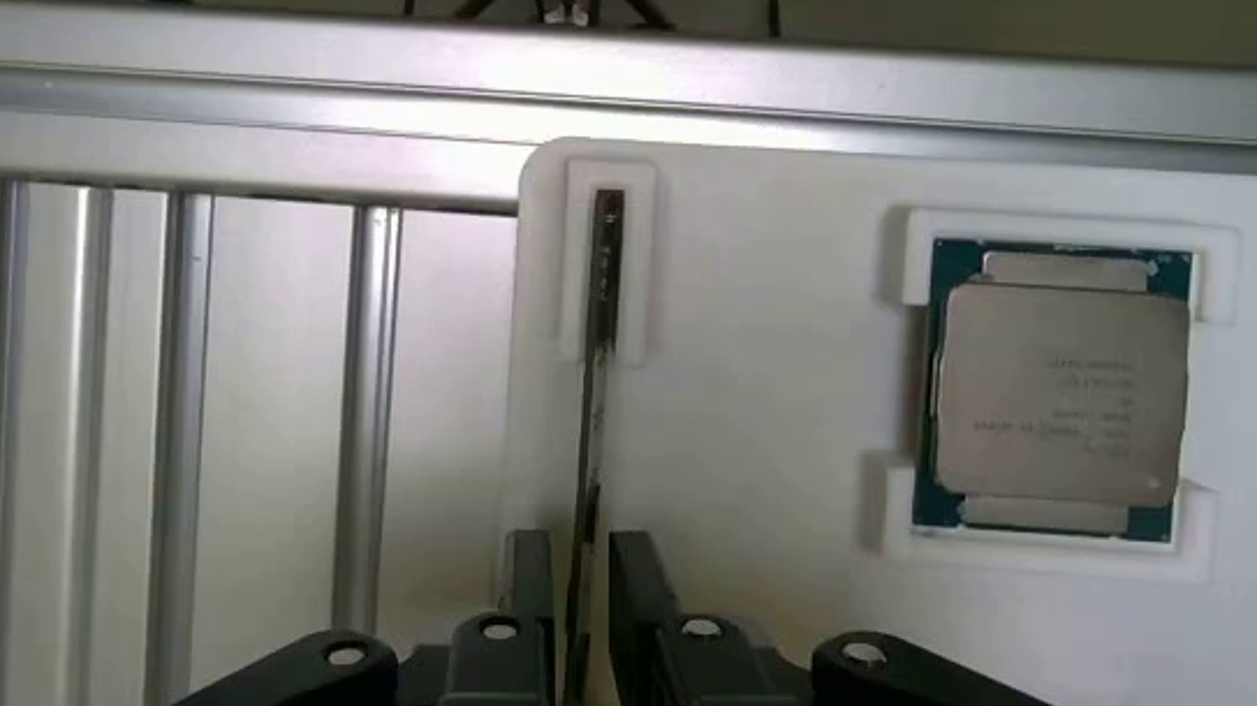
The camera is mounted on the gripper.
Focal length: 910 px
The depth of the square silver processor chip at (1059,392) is 15.9 cm.
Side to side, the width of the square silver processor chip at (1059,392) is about 4.3 cm.
